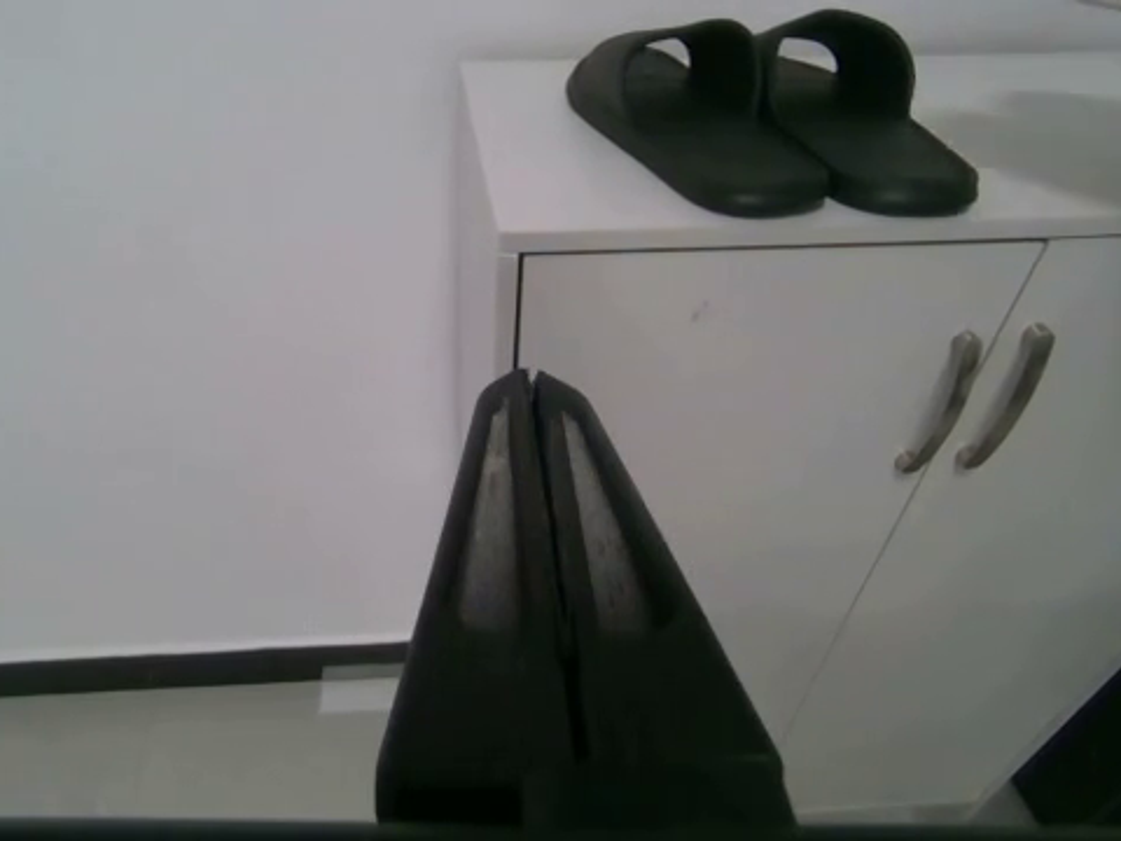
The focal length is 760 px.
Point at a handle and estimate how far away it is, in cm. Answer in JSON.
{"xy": [972, 456], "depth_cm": 37.7}
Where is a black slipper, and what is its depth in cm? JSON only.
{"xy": [671, 108], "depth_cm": 35.1}
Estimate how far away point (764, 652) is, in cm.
48.9
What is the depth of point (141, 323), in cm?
56.4
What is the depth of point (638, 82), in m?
0.374
